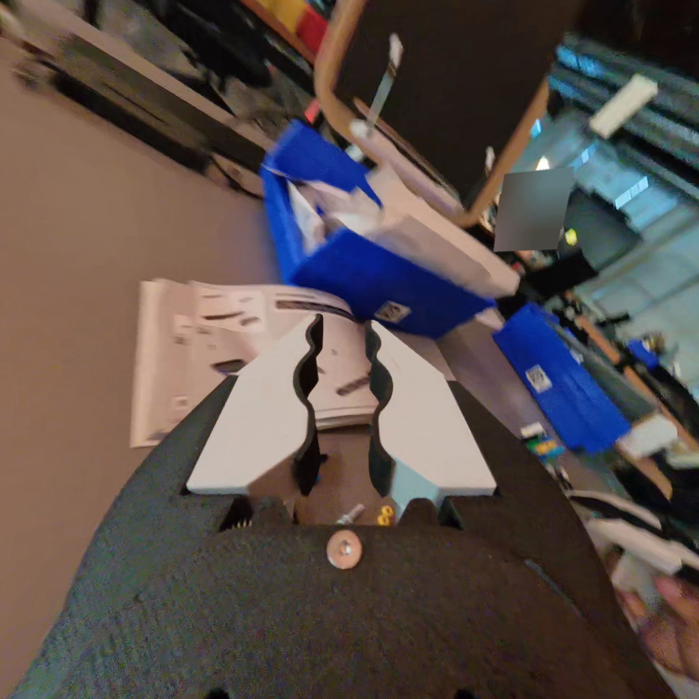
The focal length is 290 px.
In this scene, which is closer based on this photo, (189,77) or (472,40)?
(472,40)

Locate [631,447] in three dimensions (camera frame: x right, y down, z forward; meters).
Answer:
(0.493, 0.171, 0.513)

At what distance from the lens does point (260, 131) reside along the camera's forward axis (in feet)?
1.77

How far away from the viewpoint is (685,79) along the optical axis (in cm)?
329.9

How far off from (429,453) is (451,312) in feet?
1.17

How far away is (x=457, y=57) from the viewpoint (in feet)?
1.22

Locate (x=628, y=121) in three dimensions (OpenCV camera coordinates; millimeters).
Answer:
(4179, -3416, 4392)

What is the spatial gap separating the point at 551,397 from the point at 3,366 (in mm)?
700

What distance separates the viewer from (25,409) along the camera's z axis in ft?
0.46

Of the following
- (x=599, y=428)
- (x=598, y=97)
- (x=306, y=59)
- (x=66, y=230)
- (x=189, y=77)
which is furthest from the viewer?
(x=598, y=97)

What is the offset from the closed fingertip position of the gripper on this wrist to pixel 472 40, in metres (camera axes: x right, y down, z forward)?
(0.155, -0.375, 0.217)

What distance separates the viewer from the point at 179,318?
0.21m

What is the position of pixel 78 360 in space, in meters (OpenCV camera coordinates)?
(-0.153, 0.006, 0.165)

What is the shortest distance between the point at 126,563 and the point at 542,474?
85mm

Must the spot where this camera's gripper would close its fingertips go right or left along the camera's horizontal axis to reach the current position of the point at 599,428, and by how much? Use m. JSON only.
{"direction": "right", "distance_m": 0.426}

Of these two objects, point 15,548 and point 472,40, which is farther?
point 472,40

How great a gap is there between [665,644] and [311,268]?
0.46m

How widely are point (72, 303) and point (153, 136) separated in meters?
0.24

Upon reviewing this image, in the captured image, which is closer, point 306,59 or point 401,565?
point 401,565

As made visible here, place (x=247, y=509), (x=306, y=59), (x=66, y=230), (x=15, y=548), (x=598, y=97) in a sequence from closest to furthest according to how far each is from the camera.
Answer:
(x=247, y=509) < (x=15, y=548) < (x=66, y=230) < (x=306, y=59) < (x=598, y=97)

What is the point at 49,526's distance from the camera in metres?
0.12

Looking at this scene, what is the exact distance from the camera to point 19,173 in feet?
0.69

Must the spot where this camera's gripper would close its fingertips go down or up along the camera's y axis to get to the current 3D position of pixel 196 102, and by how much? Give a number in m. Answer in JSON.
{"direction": "up", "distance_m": 0.363}

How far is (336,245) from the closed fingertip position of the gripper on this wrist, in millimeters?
121

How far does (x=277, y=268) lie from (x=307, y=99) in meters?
4.47

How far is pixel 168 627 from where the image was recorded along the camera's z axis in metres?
0.04

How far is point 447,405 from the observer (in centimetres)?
8.5
